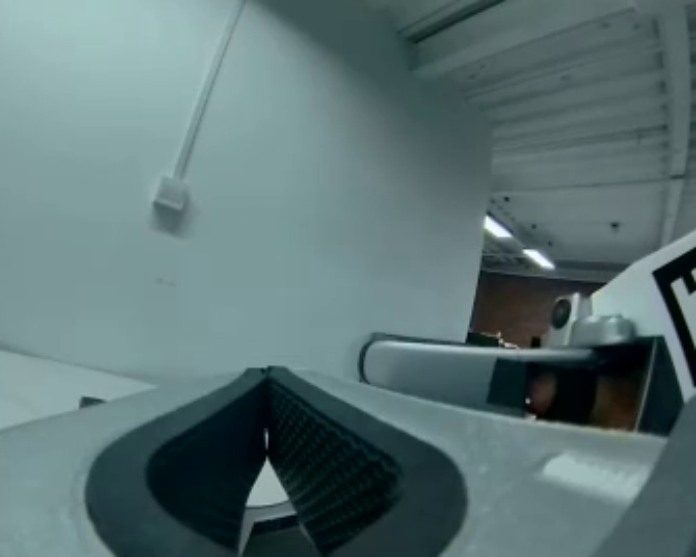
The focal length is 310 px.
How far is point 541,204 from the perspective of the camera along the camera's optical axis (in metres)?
3.654

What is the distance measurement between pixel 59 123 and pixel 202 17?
609 millimetres

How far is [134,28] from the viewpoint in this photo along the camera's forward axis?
618 millimetres

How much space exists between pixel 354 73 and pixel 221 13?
0.645 meters

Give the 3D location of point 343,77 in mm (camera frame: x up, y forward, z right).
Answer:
(863, 1198, 14)

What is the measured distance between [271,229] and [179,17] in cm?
81.5

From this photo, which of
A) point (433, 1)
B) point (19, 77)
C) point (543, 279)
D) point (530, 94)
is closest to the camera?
point (19, 77)

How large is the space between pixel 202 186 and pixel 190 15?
61.1 centimetres

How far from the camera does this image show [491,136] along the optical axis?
7.271 ft

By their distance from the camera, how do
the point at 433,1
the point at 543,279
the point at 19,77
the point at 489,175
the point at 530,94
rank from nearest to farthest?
the point at 19,77
the point at 433,1
the point at 530,94
the point at 489,175
the point at 543,279

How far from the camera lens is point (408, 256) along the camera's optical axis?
1.618m

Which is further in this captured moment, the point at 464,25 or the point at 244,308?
the point at 464,25

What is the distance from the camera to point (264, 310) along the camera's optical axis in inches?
43.30

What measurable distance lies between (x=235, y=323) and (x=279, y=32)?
43.92 inches

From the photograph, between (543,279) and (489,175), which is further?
(543,279)

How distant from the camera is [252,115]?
0.944 meters

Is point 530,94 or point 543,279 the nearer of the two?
point 530,94

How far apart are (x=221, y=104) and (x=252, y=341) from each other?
0.833 m

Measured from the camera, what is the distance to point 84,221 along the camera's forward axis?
0.658 metres

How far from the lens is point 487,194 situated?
86.47 inches

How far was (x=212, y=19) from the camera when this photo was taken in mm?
779

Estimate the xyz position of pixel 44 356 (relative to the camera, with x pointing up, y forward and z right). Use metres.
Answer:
(-0.267, 0.635, -0.825)

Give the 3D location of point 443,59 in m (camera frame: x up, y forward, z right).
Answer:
(1.098, 1.396, 0.549)
